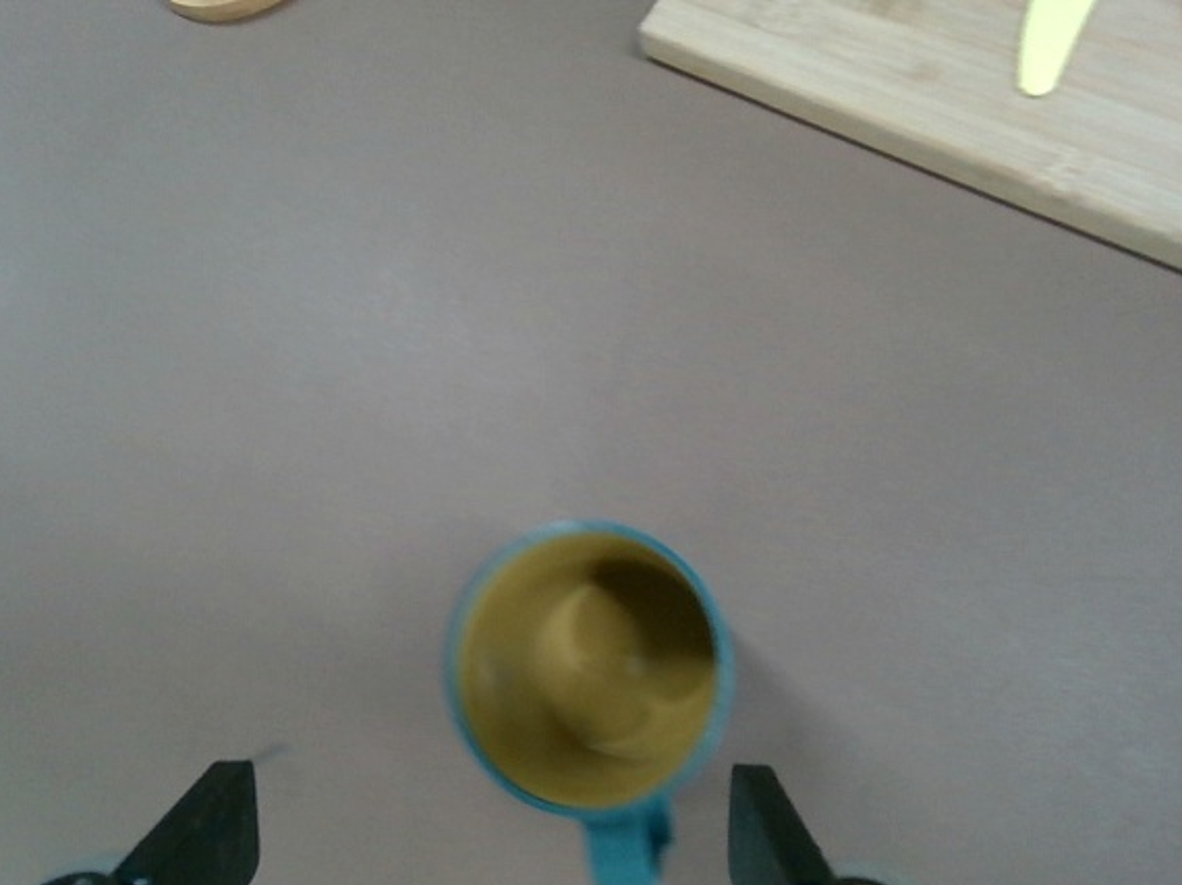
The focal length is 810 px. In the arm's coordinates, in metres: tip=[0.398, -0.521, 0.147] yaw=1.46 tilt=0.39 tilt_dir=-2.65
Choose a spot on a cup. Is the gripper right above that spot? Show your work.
Cup: pixel (589, 658)
Spot straight below the gripper: (610, 755)
Gap right in the picture ≈ -0.007 m
Gap up in the picture ≈ 0.036 m
Picture right, in the arm's axes = (cos(yaw), sin(yaw)) = (cos(1.46), sin(1.46)) = (0.111, 0.994)
Picture up, in the arm's axes = (-sin(yaw), cos(yaw)) = (-0.994, 0.111)
Move = gap right × picture right + gap up × picture up = -0.007 × (0.111, 0.994) + 0.036 × (-0.994, 0.111) = (-0.037, -0.003) m
Target = tip + move = (0.398, -0.521) + (-0.037, -0.003) = (0.361, -0.524) m
Length of the move = √((-0.037)² + (-0.003)²) = 0.037 m
Lined up (within 0.02 m)? 0.037 ≥ 0.02, so no
